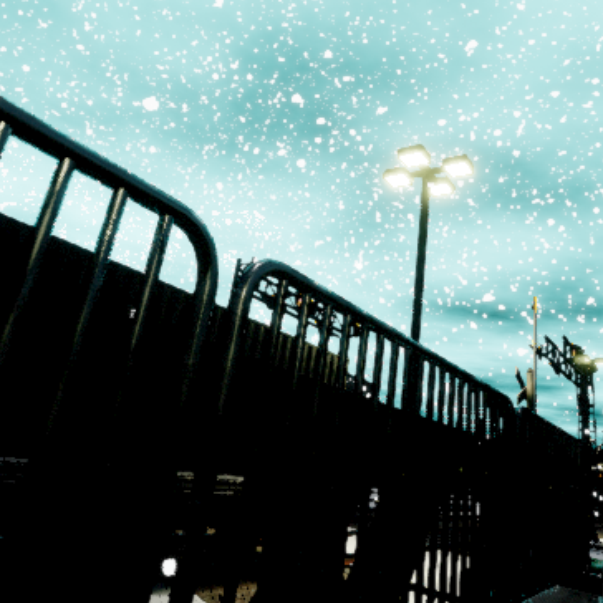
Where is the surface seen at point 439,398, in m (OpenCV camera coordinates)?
(0.47, 0.32, 1.86)

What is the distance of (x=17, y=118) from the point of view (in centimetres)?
68

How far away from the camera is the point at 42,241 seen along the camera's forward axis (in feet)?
2.35

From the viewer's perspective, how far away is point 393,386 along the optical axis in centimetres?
155

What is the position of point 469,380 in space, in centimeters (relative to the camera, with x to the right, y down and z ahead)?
(64, 28, 207)

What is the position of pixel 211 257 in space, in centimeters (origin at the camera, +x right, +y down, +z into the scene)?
(-17, -9, 96)

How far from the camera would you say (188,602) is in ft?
2.99

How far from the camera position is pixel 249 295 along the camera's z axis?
104 centimetres

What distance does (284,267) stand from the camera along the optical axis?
1.14m

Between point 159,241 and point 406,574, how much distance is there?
1225mm

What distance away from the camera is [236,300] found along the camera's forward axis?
1.03 m

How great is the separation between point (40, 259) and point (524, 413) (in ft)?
8.42

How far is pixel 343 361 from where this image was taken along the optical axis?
4.39 feet

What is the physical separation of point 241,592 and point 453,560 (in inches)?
301

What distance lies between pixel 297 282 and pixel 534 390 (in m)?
16.1

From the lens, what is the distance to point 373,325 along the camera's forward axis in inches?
57.4
